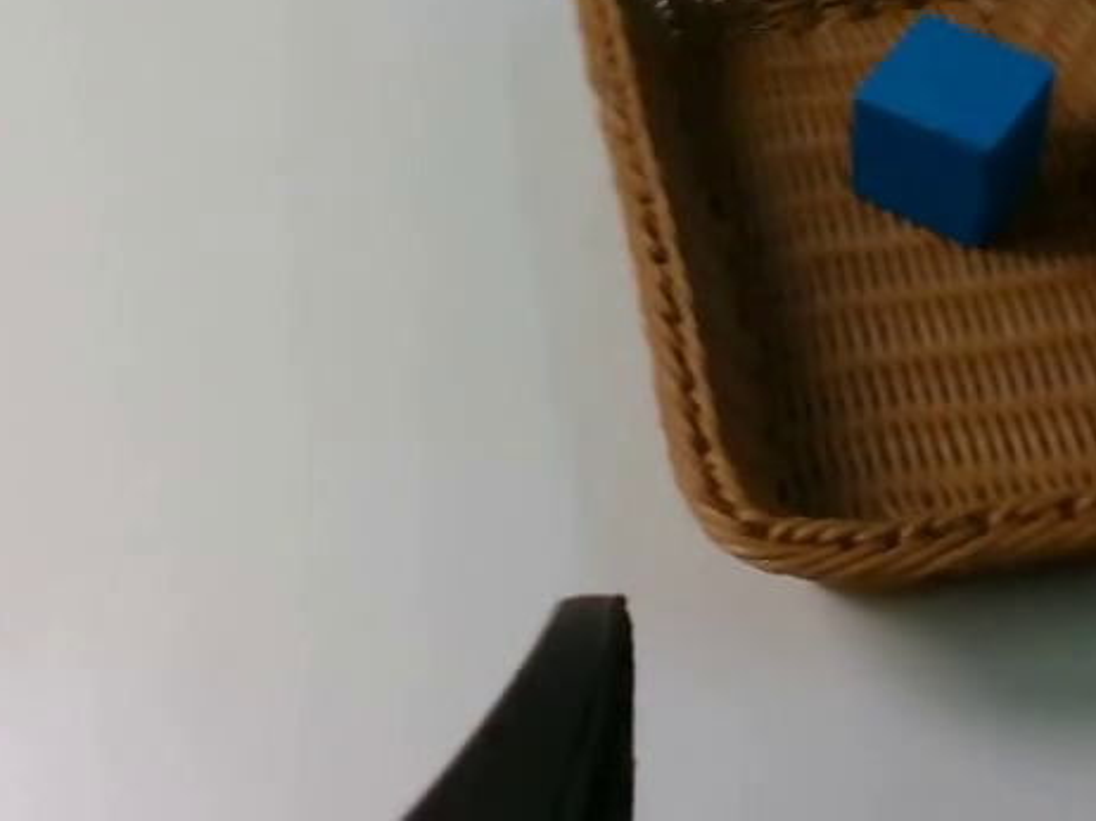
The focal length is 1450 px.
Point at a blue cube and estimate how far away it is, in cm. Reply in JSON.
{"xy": [954, 110], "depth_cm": 47.7}
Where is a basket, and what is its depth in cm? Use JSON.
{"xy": [900, 406], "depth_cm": 47.0}
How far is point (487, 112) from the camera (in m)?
0.578
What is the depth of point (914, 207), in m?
0.511
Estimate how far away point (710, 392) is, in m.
0.411
